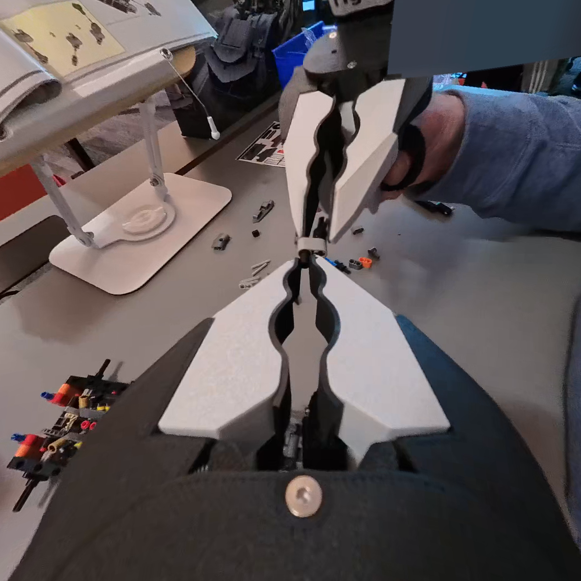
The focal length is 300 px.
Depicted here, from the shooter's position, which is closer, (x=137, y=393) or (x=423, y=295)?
(x=137, y=393)

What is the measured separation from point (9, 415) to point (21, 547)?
11.5cm

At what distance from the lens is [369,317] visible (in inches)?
3.67

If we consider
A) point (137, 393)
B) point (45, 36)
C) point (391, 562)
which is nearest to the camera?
point (391, 562)

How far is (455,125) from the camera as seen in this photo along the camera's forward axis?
22.8 centimetres

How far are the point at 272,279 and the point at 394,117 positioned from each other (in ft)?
0.37

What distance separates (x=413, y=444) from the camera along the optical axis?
59mm

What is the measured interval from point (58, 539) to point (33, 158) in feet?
1.08

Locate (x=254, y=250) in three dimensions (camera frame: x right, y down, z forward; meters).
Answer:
(-0.044, -0.052, 0.384)

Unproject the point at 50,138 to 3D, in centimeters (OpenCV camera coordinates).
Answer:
(-20.9, -13.4, 27.3)

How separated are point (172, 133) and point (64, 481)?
2.266 ft

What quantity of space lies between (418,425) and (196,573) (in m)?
0.05

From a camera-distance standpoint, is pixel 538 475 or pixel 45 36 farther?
pixel 45 36

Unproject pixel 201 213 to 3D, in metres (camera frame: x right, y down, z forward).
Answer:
(-0.127, -0.112, 0.440)

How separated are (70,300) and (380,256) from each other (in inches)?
14.71

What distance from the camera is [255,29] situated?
1.882ft

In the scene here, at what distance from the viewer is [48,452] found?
0.803ft

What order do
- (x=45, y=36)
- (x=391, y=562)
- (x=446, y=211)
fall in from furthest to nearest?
1. (x=446, y=211)
2. (x=45, y=36)
3. (x=391, y=562)

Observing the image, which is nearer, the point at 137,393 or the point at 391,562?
the point at 391,562

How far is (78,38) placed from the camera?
292mm

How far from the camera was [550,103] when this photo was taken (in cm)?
23.9

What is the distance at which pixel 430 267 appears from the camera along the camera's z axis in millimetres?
334

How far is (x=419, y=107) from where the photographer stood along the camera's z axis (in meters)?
0.15
